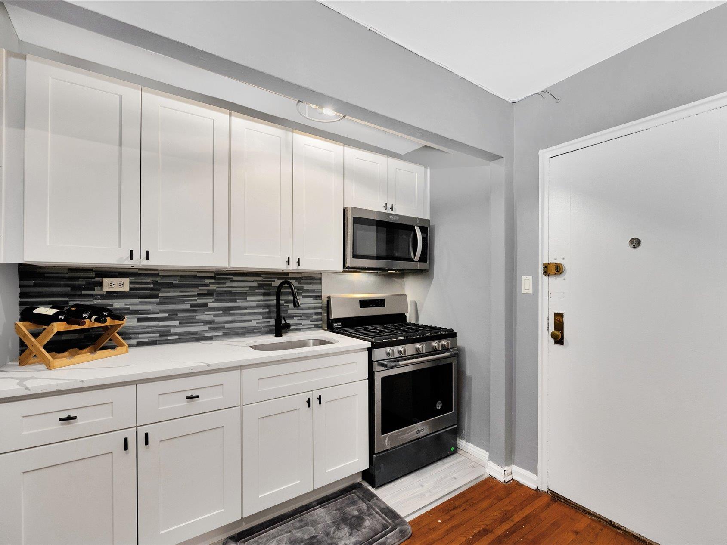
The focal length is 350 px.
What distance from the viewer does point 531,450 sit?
2266 millimetres

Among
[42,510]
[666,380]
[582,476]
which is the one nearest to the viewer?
[42,510]

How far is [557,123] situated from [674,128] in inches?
24.9

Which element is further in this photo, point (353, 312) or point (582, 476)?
point (353, 312)

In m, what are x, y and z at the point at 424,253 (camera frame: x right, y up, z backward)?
(0.53, 0.16, -2.98)

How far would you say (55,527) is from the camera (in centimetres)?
140

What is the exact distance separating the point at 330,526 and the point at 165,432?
100cm

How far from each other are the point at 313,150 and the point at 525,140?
145cm

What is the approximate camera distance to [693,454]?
5.15 ft

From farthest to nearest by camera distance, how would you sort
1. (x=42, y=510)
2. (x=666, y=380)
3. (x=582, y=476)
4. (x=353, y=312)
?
1. (x=353, y=312)
2. (x=582, y=476)
3. (x=666, y=380)
4. (x=42, y=510)

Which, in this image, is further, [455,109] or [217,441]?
[455,109]

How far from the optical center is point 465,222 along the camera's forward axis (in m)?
2.75

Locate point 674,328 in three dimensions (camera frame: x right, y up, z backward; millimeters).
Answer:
(1504, -269, -1635)

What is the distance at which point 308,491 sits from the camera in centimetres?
204

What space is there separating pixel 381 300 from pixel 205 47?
2.16m

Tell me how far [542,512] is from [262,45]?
280 centimetres

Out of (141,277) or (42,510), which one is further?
(141,277)

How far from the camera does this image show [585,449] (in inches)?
77.5

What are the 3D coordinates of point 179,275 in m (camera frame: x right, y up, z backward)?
(-1.15, -0.02, -2.23)

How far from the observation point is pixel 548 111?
2.20 meters

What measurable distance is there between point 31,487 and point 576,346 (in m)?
2.63

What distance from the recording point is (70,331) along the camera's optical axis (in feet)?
6.23

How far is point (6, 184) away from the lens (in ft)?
5.08
